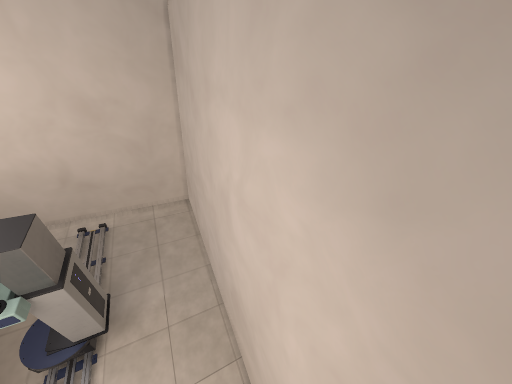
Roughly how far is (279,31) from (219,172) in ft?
2.642

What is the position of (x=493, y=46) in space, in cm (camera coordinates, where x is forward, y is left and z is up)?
(19.5, -23.6, 14.4)

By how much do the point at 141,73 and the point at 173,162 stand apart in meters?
1.001

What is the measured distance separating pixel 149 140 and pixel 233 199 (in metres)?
1.748

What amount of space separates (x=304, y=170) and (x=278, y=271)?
416 millimetres

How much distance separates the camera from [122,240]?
2293mm

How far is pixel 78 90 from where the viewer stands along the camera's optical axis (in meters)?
1.734

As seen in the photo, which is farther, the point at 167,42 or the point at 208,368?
the point at 167,42

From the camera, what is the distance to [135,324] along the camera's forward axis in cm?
168.4

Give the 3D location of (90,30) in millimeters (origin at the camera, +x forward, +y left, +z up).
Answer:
(1556, 1310, 1279)

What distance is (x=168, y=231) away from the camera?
2474mm

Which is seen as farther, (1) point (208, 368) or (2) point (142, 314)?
(2) point (142, 314)

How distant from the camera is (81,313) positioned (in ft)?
3.962

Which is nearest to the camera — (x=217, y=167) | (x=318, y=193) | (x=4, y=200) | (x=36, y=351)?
(x=318, y=193)

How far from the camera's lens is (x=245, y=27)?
607 millimetres

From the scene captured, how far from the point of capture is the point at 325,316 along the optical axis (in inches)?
20.38

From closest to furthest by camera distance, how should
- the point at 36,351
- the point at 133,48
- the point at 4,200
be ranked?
1. the point at 36,351
2. the point at 133,48
3. the point at 4,200

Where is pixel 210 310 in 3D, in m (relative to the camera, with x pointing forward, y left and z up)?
(1.841, 0.426, -1.110)

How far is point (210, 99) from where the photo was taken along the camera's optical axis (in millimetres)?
1069

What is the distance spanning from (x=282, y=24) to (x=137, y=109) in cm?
206.0

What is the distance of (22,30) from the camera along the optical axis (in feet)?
4.646

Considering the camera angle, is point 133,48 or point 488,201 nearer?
point 488,201

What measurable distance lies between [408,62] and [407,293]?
34.1cm
